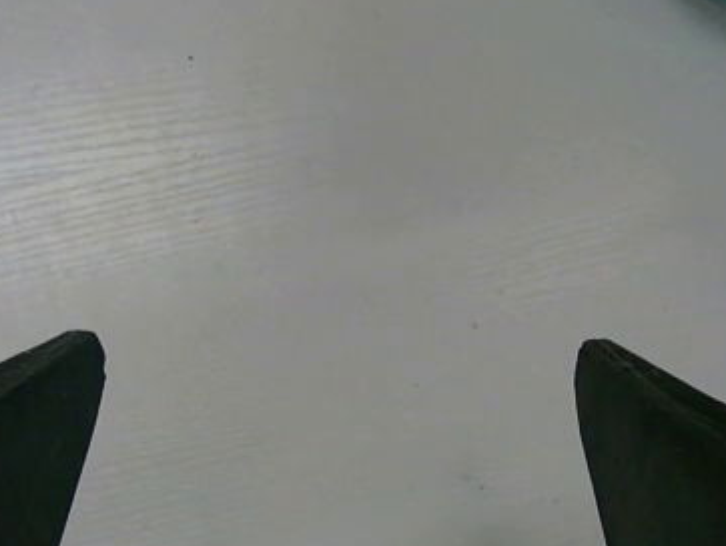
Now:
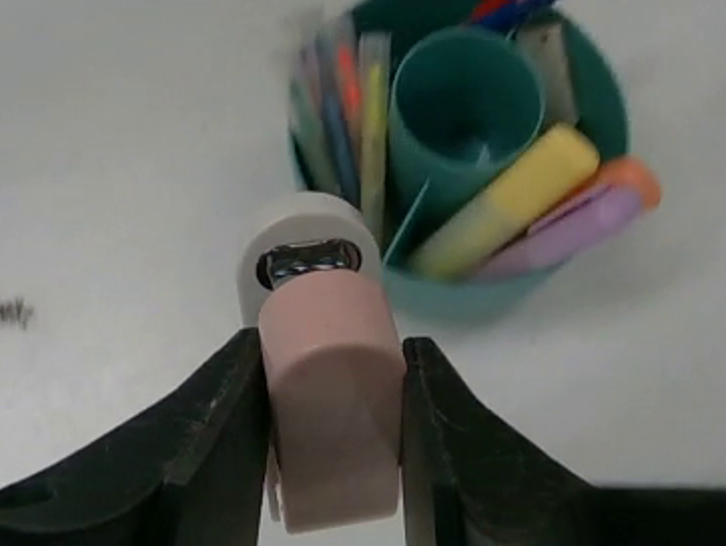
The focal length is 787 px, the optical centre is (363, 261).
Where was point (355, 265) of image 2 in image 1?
moved
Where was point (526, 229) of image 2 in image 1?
out of view
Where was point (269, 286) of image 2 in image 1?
moved
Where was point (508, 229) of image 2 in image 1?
out of view
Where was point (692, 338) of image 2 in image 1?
out of view
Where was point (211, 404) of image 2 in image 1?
on the gripper
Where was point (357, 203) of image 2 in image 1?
out of view
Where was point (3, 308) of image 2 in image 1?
out of view
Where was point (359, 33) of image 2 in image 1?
out of view
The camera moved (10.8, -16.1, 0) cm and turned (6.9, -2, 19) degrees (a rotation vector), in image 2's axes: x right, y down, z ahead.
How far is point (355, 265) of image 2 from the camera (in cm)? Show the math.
Match in image 1: it moved, so can't triangulate
Depth by eye ≈ 13.9 cm
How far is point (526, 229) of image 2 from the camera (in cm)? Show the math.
Match in image 1: out of view, so can't triangulate
Depth by eye ≈ 31.9 cm
